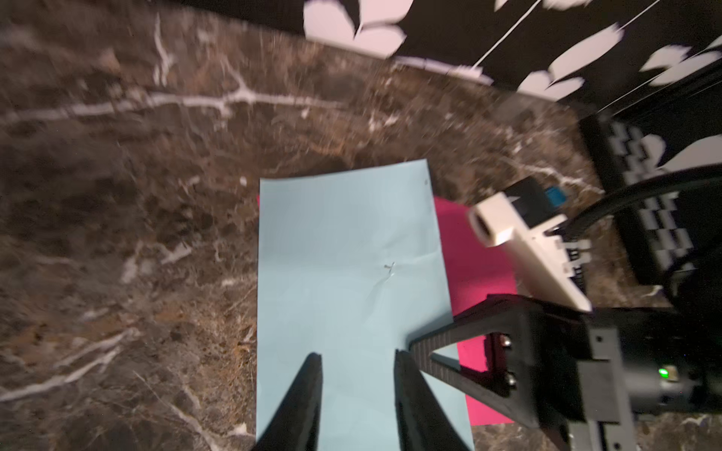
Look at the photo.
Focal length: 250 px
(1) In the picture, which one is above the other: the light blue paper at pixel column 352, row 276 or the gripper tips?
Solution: the light blue paper at pixel column 352, row 276
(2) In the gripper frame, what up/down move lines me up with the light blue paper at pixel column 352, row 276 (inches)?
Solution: 2 inches down
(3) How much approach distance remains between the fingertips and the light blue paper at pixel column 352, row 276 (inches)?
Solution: roughly 4 inches
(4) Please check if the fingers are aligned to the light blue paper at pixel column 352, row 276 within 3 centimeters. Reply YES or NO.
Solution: NO
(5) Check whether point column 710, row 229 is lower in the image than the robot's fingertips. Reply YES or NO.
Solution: NO
